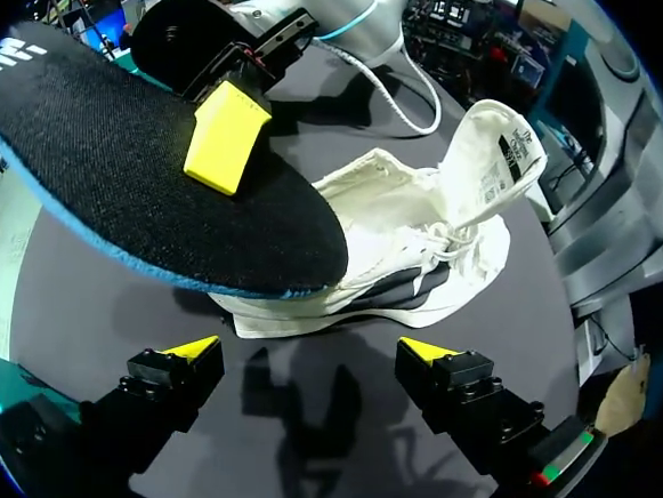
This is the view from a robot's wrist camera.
Measured from the camera, the spot at pixel [381, 427] is 0.159 metres away.
Subtracting the depth of the spot at pixel [309, 223] from that of the spot at pixel [420, 118] gives 0.270 metres.
From where the picture was taken, the spot at pixel [457, 82] is about 2.015 metres away.
